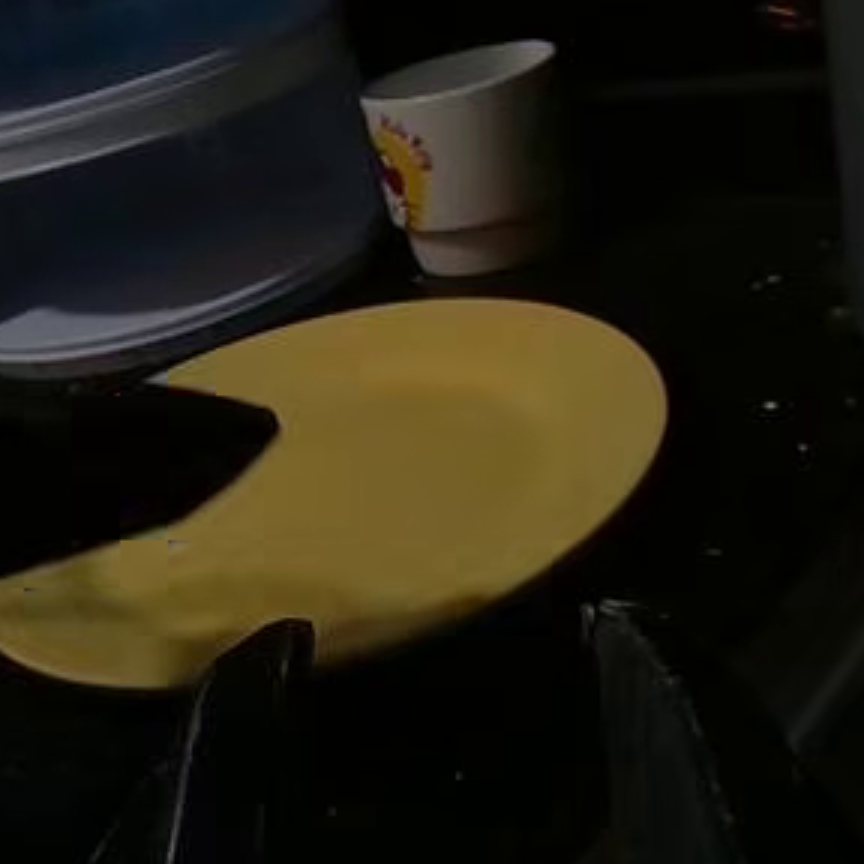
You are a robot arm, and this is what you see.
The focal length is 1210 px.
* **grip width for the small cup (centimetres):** 7.3
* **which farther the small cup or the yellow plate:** small cup
